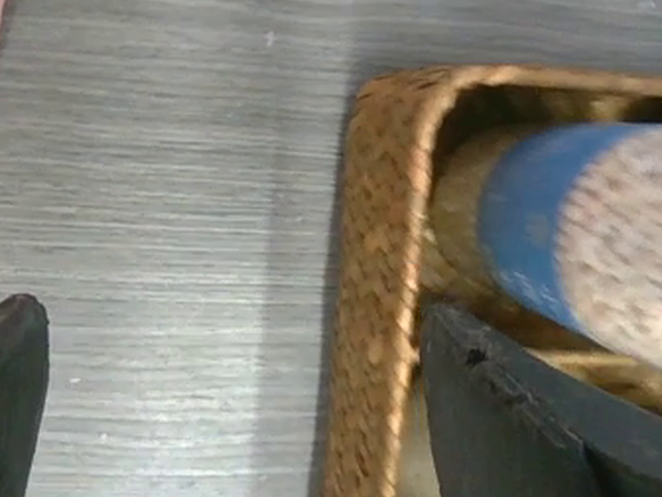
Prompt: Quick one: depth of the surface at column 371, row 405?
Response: 26 centimetres

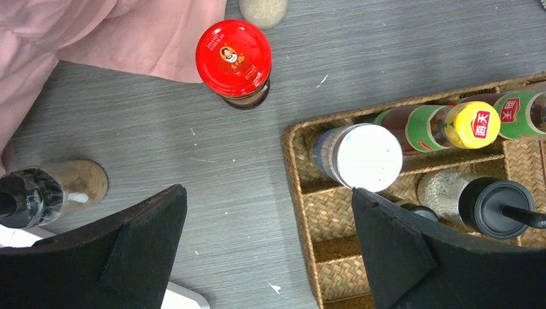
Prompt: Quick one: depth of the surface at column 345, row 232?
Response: 39 centimetres

